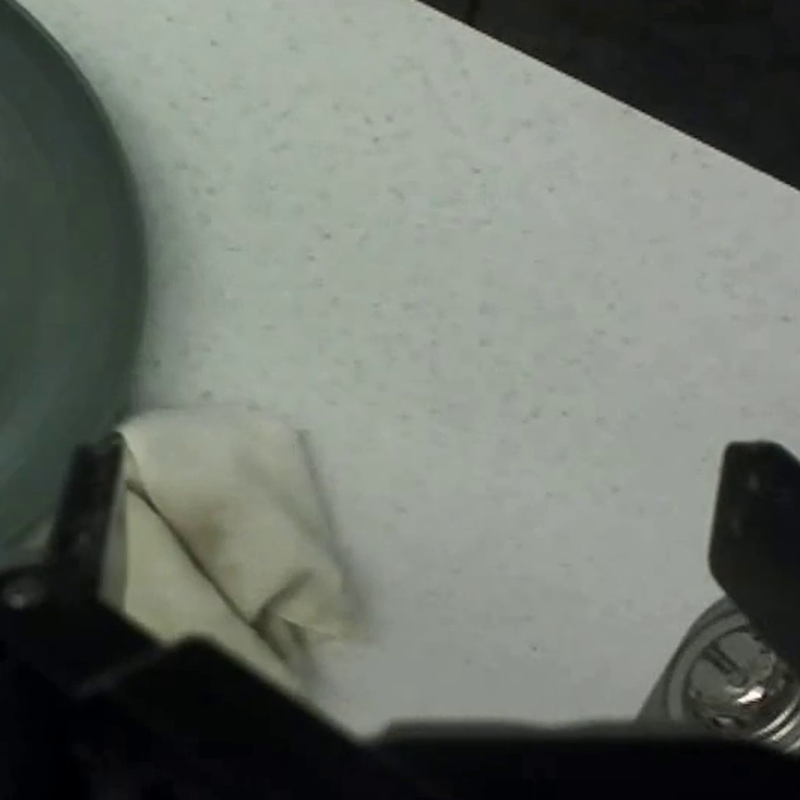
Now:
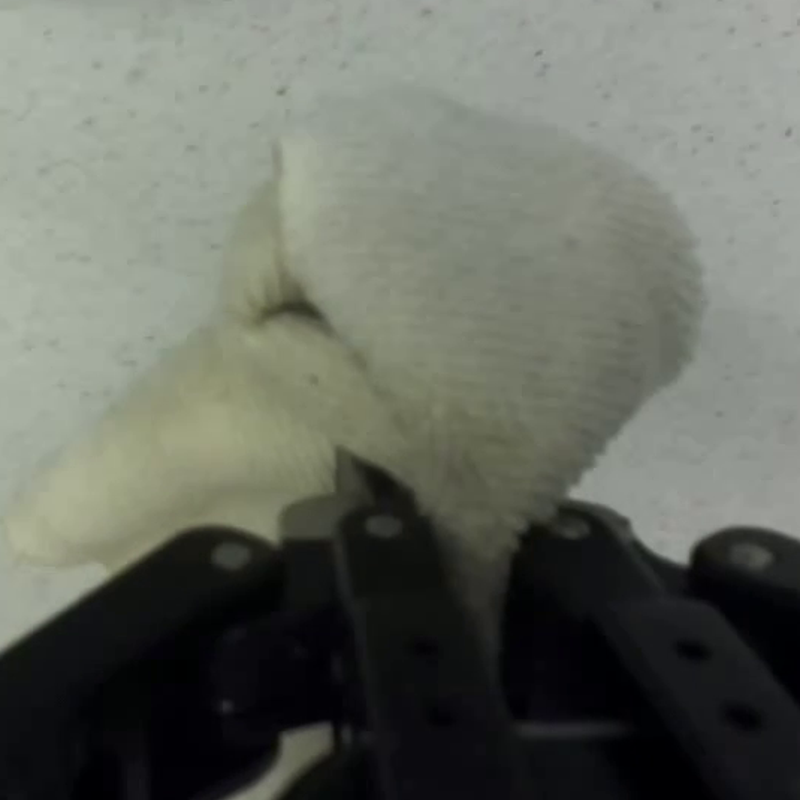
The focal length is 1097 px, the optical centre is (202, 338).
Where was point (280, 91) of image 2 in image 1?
hidden
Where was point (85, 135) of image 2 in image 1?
out of view
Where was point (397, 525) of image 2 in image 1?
on the gripper
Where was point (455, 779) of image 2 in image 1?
on the gripper
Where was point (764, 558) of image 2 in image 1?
on the gripper
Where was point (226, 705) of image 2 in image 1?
on the gripper
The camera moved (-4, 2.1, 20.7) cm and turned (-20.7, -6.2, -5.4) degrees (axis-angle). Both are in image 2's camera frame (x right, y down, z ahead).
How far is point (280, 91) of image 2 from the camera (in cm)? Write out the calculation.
Same point in image 1: hidden, so can't triangulate
Depth by eye ≈ 29.0 cm
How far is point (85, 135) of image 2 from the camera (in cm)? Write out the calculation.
Same point in image 1: out of view, so can't triangulate
Depth by eye ≈ 30.1 cm
